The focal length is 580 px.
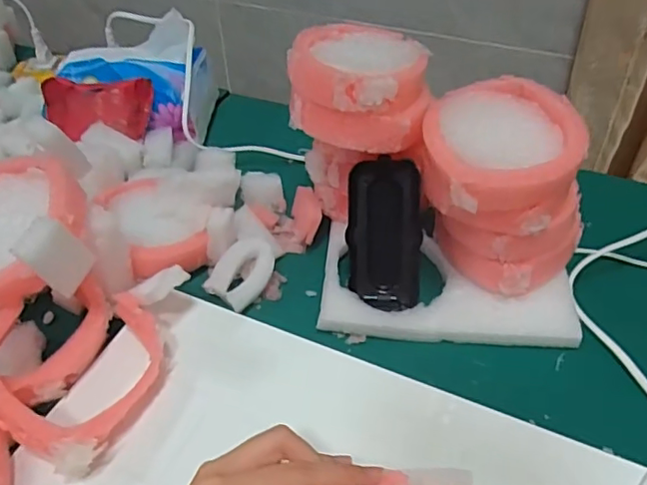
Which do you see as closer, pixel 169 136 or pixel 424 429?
pixel 424 429

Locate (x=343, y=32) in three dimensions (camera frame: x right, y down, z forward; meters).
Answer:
(0.015, -0.156, 0.433)

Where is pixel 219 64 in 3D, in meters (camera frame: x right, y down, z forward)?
(-0.146, -0.248, 0.811)

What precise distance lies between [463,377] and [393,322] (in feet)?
0.194

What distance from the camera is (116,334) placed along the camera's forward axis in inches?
16.21

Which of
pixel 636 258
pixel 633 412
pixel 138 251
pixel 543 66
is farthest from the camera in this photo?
pixel 543 66

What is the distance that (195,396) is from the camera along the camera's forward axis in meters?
0.375

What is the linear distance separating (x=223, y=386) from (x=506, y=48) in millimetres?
476

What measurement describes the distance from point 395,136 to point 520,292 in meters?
0.140

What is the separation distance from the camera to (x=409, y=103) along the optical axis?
0.393m

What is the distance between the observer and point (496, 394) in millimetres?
383

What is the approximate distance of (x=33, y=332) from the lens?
0.401 metres

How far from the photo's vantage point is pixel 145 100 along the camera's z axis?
21.31 inches

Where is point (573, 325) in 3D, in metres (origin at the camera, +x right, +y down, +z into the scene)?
(0.171, 0.057, 0.404)

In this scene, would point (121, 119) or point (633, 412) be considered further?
point (121, 119)

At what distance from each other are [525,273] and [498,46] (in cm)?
33.6

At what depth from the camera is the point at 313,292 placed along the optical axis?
44.5cm

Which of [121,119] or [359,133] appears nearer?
[359,133]

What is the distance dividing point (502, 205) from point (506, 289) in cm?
7.4

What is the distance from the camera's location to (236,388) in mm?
376

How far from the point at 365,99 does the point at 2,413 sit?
0.928 feet

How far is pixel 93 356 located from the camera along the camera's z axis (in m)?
0.392

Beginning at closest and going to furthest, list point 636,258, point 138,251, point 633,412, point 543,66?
point 633,412 < point 138,251 < point 636,258 < point 543,66
